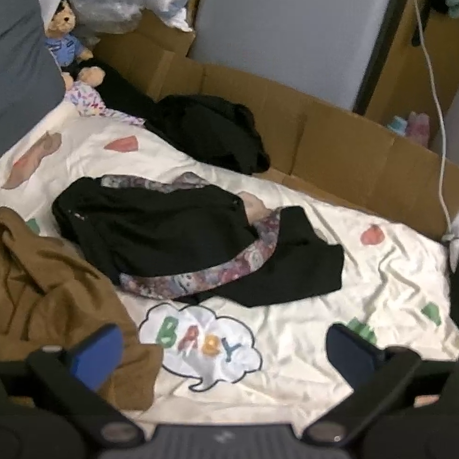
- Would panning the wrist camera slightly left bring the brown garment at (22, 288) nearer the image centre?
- Yes
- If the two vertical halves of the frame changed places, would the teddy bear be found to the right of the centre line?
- Yes
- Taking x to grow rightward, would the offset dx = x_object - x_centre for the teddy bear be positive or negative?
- Negative
